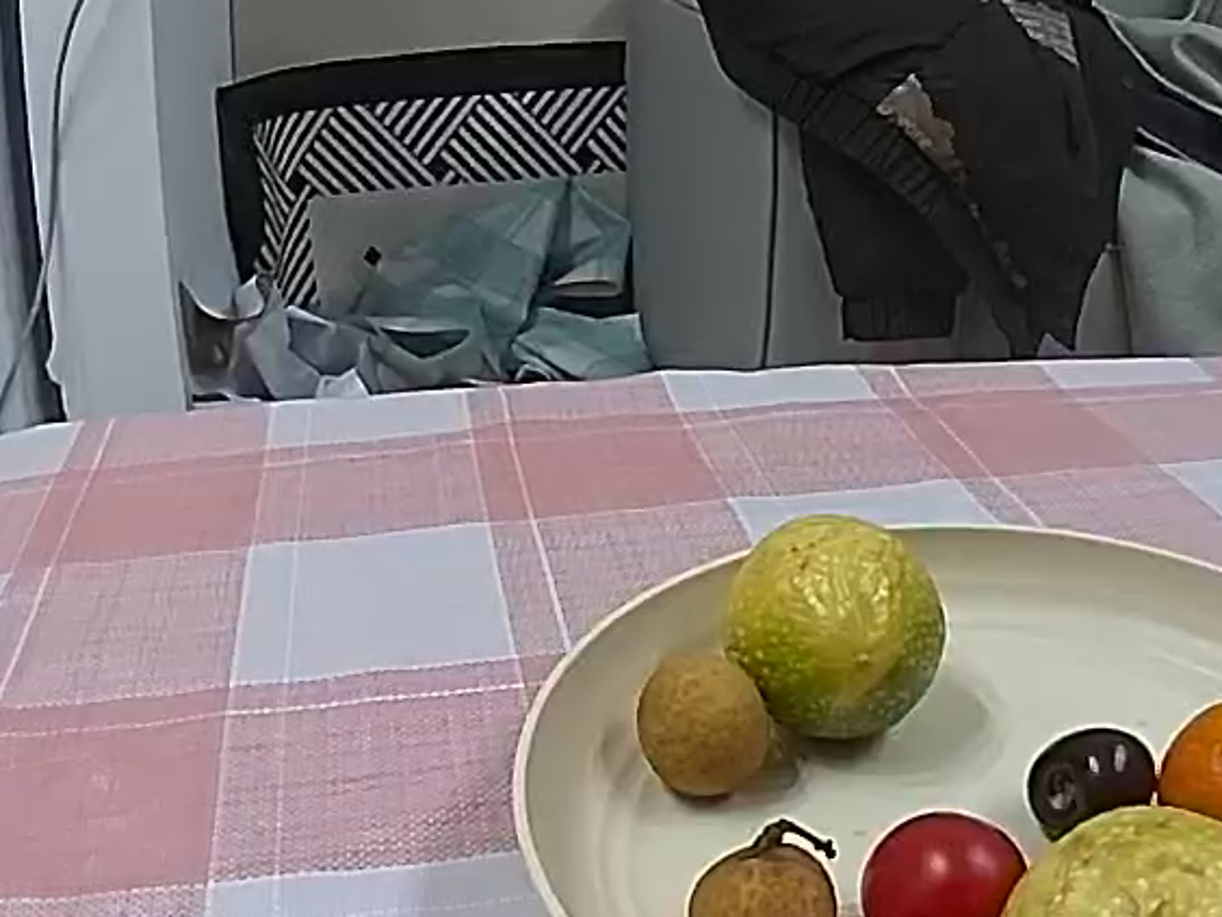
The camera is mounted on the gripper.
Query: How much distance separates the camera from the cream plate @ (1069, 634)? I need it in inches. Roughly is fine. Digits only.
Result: 13
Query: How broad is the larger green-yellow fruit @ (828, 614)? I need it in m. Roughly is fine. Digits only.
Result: 0.04
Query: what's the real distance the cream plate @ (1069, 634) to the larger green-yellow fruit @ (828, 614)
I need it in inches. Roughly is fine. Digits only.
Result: 4
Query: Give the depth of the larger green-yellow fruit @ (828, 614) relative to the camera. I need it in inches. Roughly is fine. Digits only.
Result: 11
